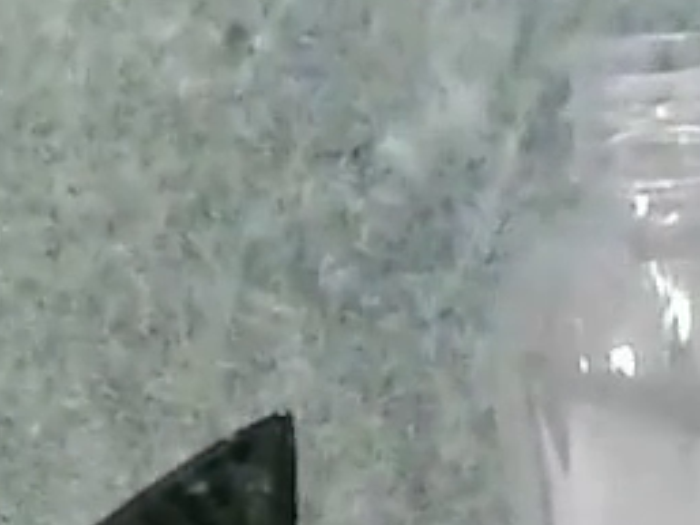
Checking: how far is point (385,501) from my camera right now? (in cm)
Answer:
Maybe 19.0 cm.
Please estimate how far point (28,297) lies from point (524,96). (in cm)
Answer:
My estimate is 8.1 cm.
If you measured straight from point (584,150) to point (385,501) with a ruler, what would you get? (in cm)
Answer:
Around 6.5 cm.
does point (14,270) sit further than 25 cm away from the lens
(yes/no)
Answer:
no
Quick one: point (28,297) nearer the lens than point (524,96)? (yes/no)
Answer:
no
